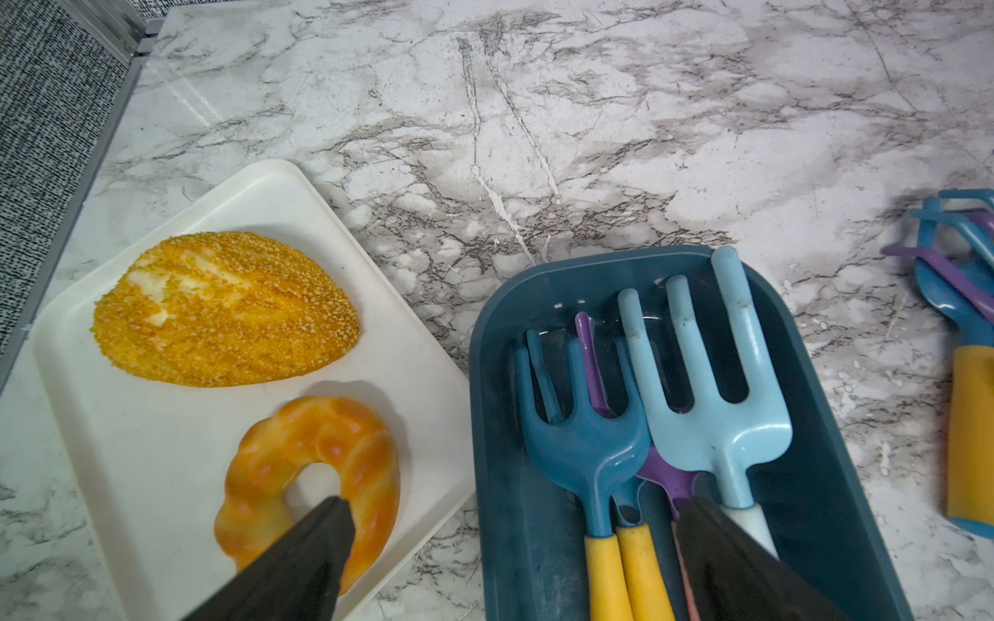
Prompt: Determine whether the dark teal storage box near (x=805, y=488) is within 20 centimeters of the end-effector fingertips.
[1] No [2] Yes
Response: [2] Yes

Prompt: Tool tip moves 26 centimeters along its heading. Still short of the white tray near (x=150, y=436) afterwards?
[1] No [2] Yes
Response: [1] No

Prompt: How far should the end effector advance along its axis to be level with the glazed doughnut near (x=326, y=430)?
[1] 9.0 centimeters [2] 4.3 centimeters
Response: [1] 9.0 centimeters

Prompt: Give me the side offset to the glazed doughnut near (x=326, y=430), measured from the fingertips.
[1] 10.6 centimeters to the right [2] 10.6 centimeters to the left
Response: [2] 10.6 centimeters to the left

Prompt: Relative to the hand, does the white tray fall on the left or right?
[1] right [2] left
Response: [2] left

